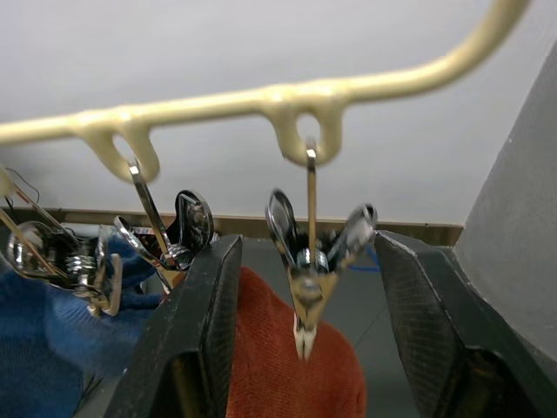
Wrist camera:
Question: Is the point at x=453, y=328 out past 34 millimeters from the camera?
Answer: yes

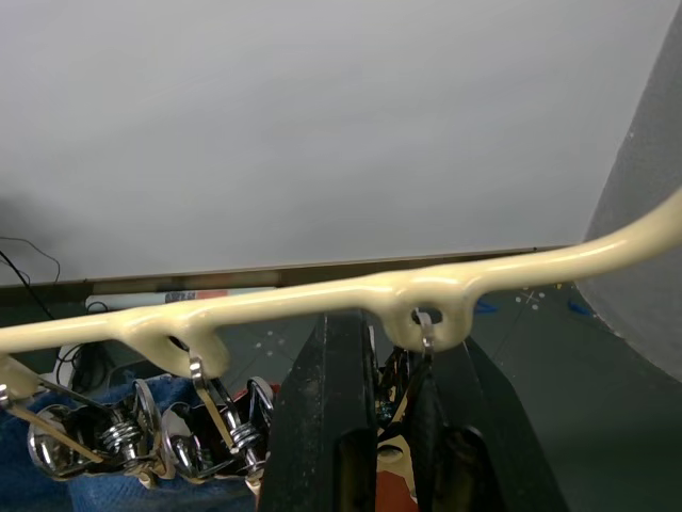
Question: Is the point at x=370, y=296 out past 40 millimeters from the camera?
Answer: yes

